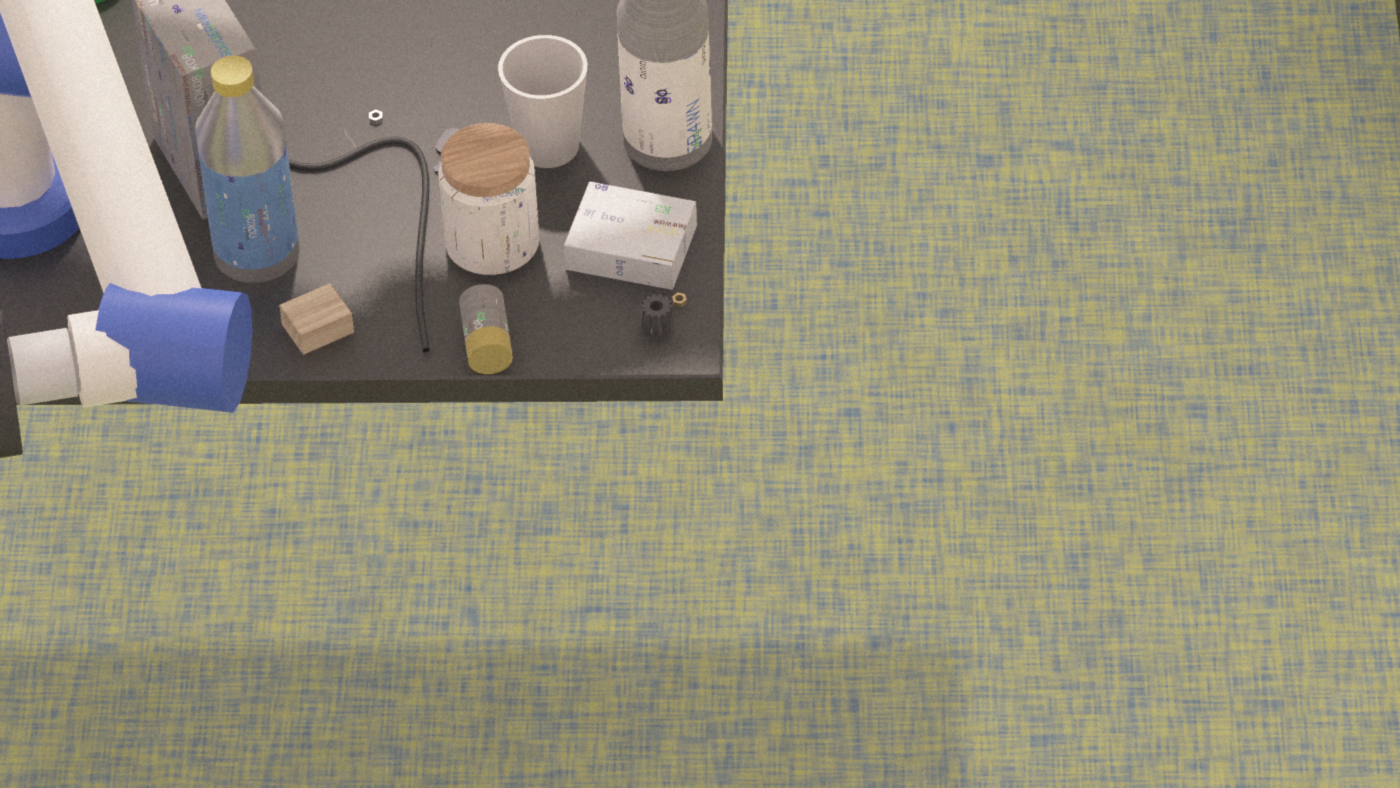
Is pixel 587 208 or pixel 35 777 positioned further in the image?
pixel 35 777

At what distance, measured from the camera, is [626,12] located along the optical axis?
3574 mm

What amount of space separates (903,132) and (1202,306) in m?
0.362

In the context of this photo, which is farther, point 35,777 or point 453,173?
point 35,777

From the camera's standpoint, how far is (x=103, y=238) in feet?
11.151

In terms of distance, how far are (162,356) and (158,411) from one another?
109.6cm

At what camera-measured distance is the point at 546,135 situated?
3.641 m

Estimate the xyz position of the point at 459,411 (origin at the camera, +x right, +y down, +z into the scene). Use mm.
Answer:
(-224, 16, 4443)

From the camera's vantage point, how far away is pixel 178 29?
11.681 ft

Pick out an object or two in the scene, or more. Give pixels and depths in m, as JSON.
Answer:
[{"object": "jar", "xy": [488, 199], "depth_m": 3.538}, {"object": "block", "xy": [316, 318], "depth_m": 3.547}]

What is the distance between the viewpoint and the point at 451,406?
175.10 inches

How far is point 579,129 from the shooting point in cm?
366.5

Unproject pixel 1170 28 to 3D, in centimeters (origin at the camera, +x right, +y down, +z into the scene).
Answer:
(46.8, -36.4, 475.0)

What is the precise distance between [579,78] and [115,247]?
41.6cm

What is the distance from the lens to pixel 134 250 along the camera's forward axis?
11.119 feet

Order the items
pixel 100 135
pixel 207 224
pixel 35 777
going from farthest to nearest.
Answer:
pixel 35 777 → pixel 207 224 → pixel 100 135

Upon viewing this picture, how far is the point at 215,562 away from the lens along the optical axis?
4.332m

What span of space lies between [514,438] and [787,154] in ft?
1.445
